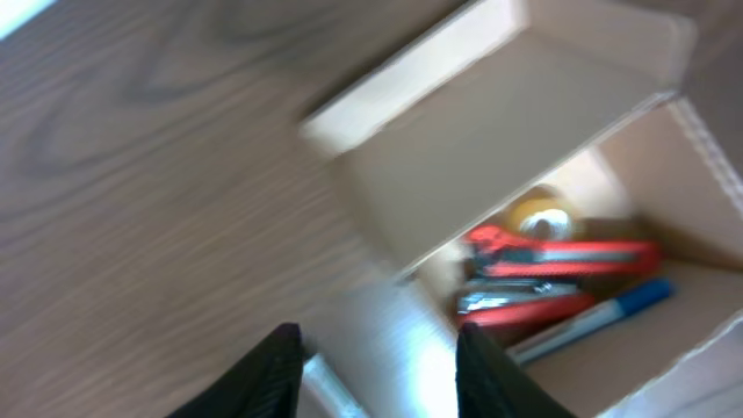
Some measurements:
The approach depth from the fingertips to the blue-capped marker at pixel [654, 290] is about one hundred fifty-one millimetres.
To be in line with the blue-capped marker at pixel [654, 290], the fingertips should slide two hundred eight millimetres to the right.
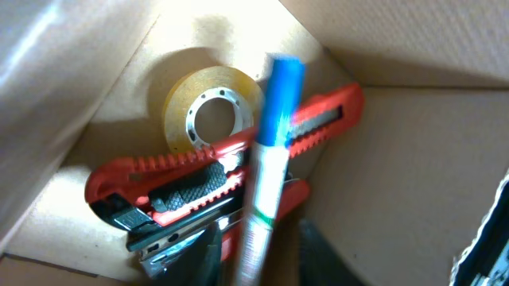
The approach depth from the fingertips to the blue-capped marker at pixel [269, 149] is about thirty-two millimetres.
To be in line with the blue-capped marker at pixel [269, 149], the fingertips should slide seven millimetres to the right.
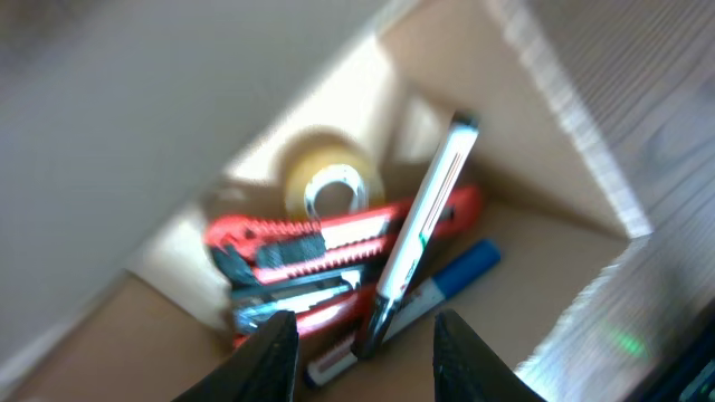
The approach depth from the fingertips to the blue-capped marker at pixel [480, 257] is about ninety-six millimetres.
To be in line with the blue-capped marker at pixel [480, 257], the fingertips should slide sixty-eight millimetres to the right.
